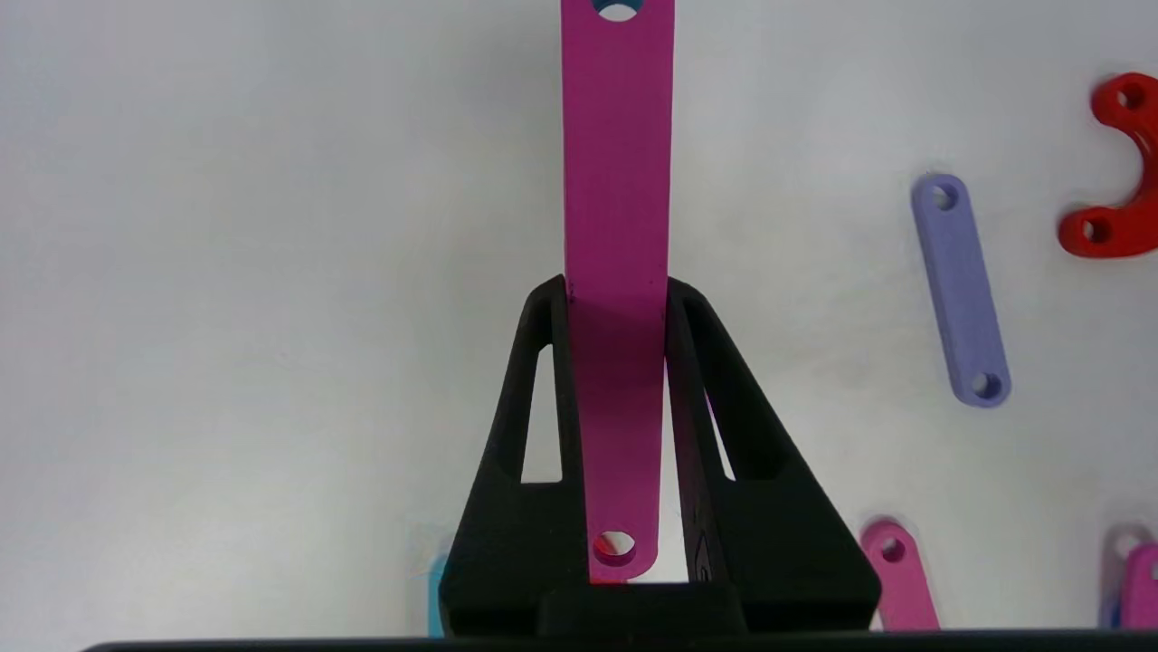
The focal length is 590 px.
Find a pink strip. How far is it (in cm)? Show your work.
Pixel: (617, 163)
Edge pixels: (566, 291), (666, 291)
Size in the image = 666 − 566 = 100 px
Real size ≈ 2.0 cm
Distance = focal length × real size / size in the image = 590 × 2.0 / 100 = 11.8 cm
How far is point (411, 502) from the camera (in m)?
0.221
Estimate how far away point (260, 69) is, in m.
0.225
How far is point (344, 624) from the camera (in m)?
0.221
